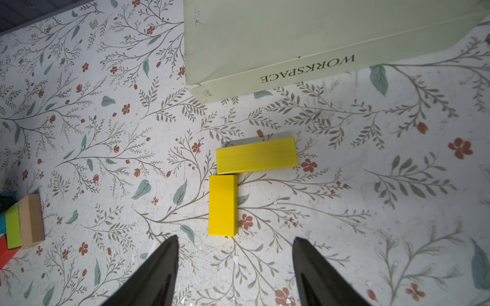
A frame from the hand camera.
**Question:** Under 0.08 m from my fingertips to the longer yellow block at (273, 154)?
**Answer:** Nope

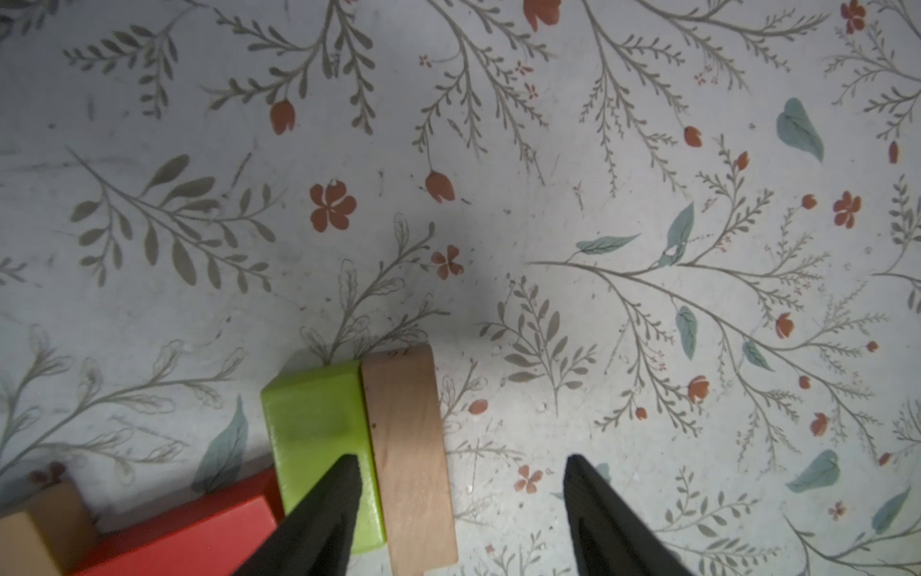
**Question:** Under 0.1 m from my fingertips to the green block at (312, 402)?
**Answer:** Yep

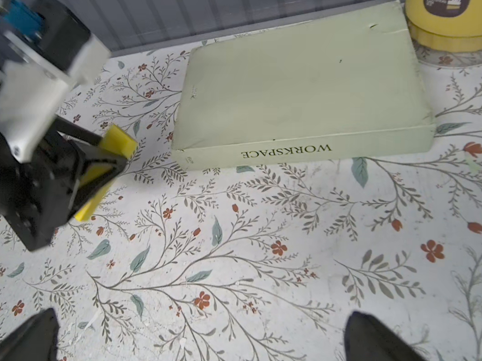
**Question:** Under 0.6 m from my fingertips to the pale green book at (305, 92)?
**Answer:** Yep

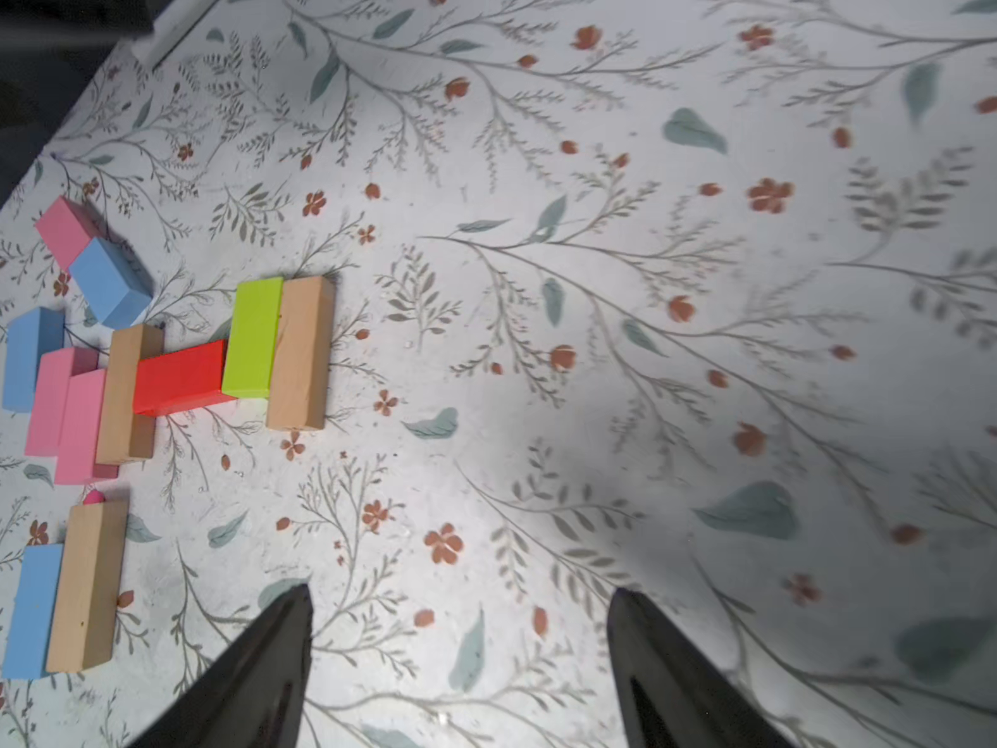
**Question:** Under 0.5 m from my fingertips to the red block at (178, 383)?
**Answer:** Yep

